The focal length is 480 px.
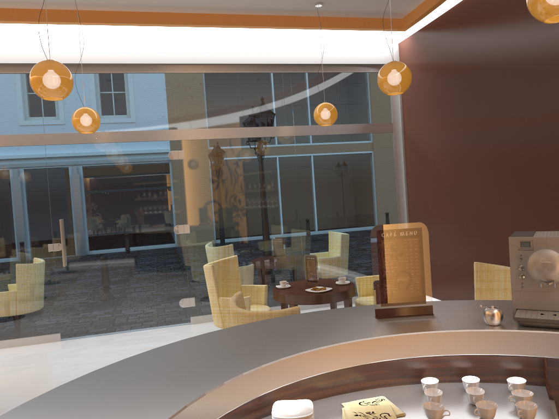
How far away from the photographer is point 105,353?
5541 mm

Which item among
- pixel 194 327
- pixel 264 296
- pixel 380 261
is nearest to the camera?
pixel 380 261

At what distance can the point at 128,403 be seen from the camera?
1406 mm

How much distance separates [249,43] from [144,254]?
126 inches

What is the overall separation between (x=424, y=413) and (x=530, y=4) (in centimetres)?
213

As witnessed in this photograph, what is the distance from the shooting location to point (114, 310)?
6334 millimetres

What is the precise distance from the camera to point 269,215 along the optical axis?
6830mm

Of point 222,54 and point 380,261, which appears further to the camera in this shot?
point 222,54

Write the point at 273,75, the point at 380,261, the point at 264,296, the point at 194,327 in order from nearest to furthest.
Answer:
the point at 380,261, the point at 264,296, the point at 194,327, the point at 273,75

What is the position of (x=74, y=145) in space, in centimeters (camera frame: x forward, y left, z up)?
(619, 262, 81)

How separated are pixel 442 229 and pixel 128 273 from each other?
13.7 feet

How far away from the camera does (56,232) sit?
20.2 feet

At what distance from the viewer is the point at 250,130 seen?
674 centimetres

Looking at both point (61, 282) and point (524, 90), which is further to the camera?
point (61, 282)

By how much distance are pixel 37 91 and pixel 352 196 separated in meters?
4.64

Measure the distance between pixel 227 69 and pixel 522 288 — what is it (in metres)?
5.46

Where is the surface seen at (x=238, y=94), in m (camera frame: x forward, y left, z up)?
(6.70, 0.56, 1.60)

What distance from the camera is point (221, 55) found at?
6546 mm

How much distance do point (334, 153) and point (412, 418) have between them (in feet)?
18.1

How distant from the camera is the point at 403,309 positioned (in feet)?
7.08

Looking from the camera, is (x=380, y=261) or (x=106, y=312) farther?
(x=106, y=312)

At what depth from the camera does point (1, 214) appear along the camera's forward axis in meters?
5.99

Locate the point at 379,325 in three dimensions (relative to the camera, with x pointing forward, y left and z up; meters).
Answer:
(2.04, -0.42, -0.49)
